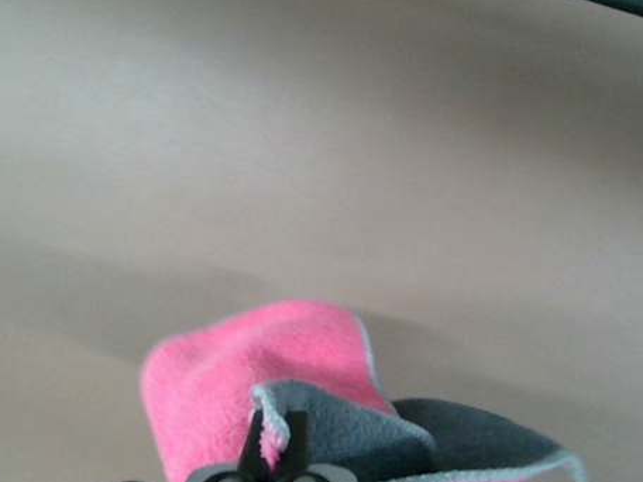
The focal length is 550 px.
What's the distance to point 9,69 from the camera position (cm)?
43.4cm.
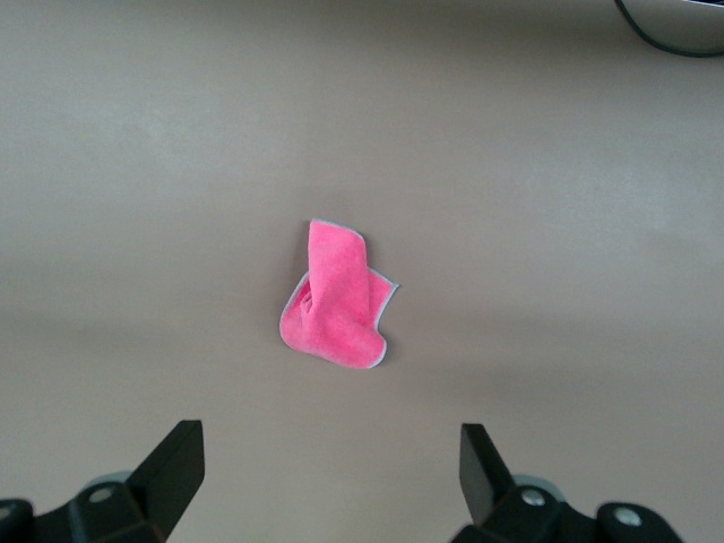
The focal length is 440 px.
What's the distance to point 145,79 from the camera position (cm)?
54.3cm.
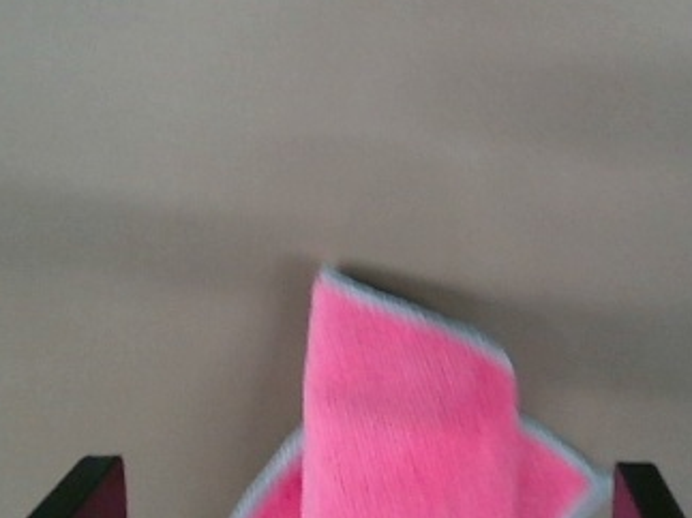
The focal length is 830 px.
What's the distance to point 686,148 from the camera position (cm)?
28.0cm.
